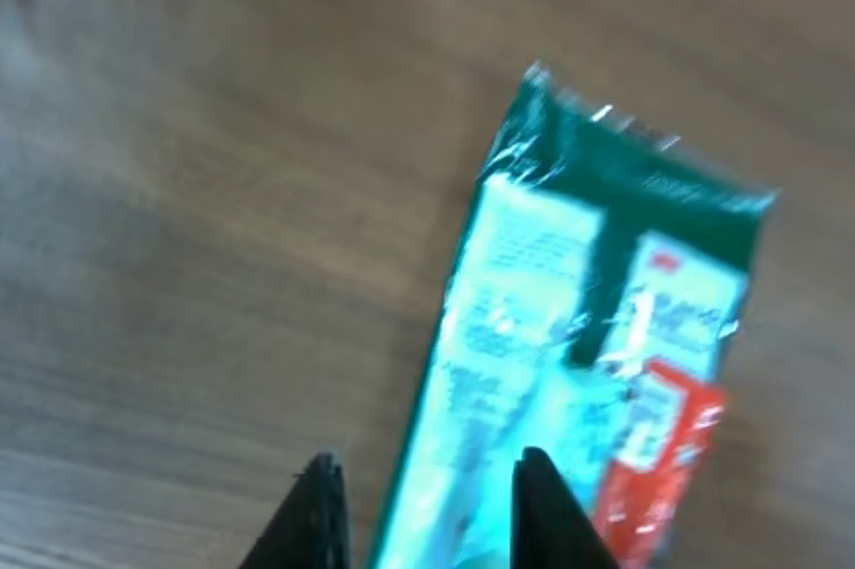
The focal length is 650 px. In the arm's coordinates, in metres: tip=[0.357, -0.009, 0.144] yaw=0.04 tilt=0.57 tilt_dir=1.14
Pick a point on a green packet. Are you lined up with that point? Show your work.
Green packet: at (598, 282)
Spot straight below the gripper: (328, 367)
Error right in the image ≈ 0.107 m
Error up in the image ≈ 0.034 m
Image right, in the arm's axes = (cos(yaw), sin(yaw)) = (cos(0.04), sin(0.04)) = (0.999, 0.040)
Image up, in the arm's axes = (-sin(yaw), cos(yaw)) = (-0.040, 0.999)
Move = error right × image right + error up × image up = 0.107 × (0.999, 0.040) + 0.034 × (-0.040, 0.999) = (0.106, 0.038) m
New position = tip + move = (0.357, -0.009) + (0.106, 0.038) = (0.463, 0.029) m
Distance to move = √(0.106² + 0.038²) = 0.113 m
Lined up (within 0.02 m)? 0.113 ≥ 0.02, so no
